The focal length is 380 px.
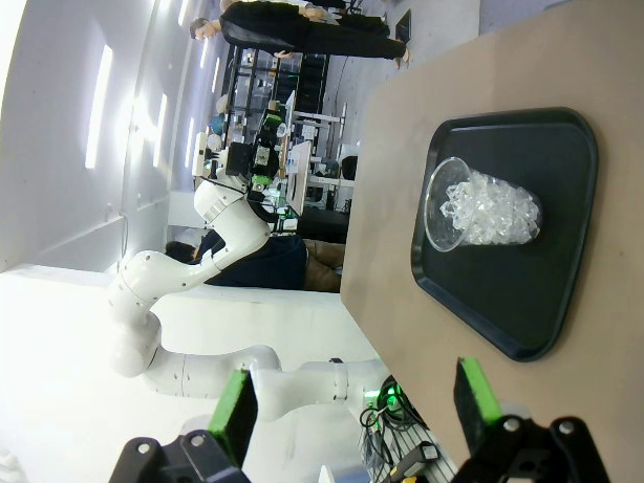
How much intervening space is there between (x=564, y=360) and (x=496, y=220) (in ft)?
0.514

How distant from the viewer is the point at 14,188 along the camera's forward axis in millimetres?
1848

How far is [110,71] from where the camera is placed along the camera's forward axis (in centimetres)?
280.1

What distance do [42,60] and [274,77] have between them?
3.660 meters

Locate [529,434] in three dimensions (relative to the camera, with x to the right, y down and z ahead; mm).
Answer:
(57, 52, 84)

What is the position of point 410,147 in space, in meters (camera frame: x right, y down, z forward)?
(0.183, -0.196, 0.761)

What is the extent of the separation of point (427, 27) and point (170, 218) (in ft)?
13.616

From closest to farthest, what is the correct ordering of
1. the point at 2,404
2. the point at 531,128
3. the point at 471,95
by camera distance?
the point at 531,128 → the point at 471,95 → the point at 2,404

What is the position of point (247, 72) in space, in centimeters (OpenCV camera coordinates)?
(-108.5, -248.4, 517.0)

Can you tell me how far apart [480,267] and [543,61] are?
0.285 m

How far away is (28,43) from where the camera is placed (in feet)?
5.436

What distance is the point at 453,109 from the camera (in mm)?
600

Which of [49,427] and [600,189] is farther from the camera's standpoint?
[49,427]

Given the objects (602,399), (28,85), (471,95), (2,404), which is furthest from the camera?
(28,85)

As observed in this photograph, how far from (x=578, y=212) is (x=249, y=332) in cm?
97.8

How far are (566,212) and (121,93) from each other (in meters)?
3.751

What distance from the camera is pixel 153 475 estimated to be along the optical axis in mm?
84

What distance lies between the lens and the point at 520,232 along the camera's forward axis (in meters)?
0.333

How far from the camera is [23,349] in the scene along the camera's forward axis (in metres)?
0.987

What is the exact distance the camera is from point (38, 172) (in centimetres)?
209.2

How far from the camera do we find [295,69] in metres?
5.215

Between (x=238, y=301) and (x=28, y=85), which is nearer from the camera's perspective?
(x=238, y=301)
